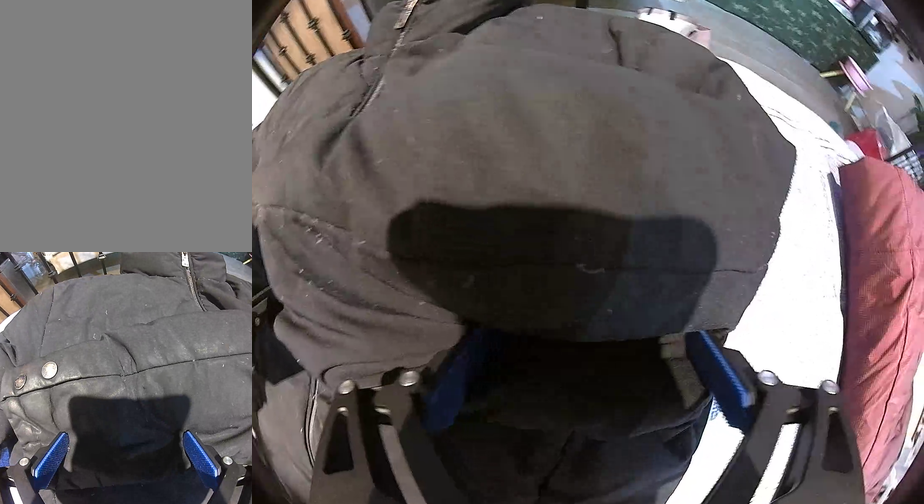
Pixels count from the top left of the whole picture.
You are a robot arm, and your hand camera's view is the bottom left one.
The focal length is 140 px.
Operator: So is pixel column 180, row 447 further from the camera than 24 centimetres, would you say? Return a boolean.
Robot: false
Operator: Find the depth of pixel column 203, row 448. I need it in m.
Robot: Around 0.073 metres.
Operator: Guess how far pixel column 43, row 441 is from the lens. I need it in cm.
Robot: Pixel column 43, row 441 sits about 9.8 centimetres away.
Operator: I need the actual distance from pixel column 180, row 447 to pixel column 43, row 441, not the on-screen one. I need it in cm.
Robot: The distance is about 11.6 centimetres.
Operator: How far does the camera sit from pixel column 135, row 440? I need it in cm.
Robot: Depth: 9.6 centimetres.
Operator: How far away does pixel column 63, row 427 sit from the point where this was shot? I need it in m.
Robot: Roughly 0.097 metres from the viewpoint.
